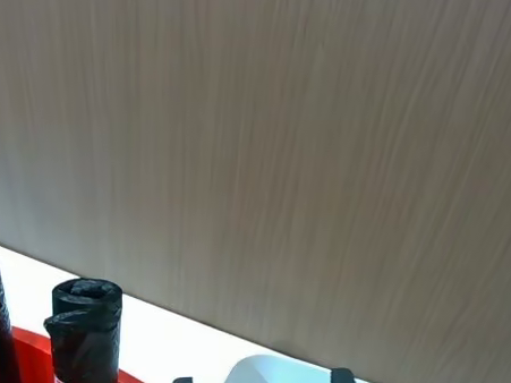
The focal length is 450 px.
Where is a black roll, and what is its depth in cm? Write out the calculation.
Position in the image: (82, 328)
Edge pixels: (56, 376), (117, 379)
Size in the image = √((117 − 56)² + (379 − 376)²) = 61 px
True size ≈ 4.3 cm
Depth = focal length × true size ÷ size in the image = 450 × 4.3 ÷ 61 = 31.7 cm
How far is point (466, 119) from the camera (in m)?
0.33
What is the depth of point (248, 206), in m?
0.44
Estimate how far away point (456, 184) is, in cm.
35.4
